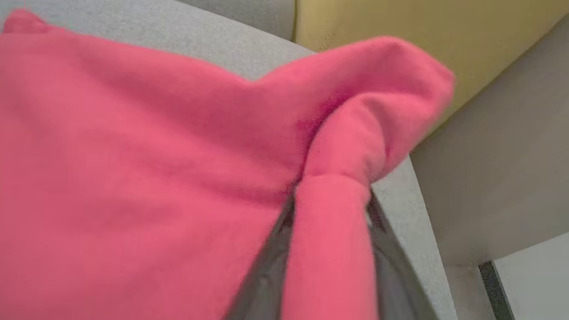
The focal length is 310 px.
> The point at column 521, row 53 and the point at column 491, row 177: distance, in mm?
Around 191 mm.
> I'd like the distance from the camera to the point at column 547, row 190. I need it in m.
0.384 m from the camera.
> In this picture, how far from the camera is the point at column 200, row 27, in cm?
29.9 cm.
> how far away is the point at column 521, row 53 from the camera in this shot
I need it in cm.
It's roughly 40.7 cm from the lens.
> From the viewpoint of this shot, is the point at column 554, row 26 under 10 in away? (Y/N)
N
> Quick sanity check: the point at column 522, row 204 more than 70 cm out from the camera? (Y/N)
N
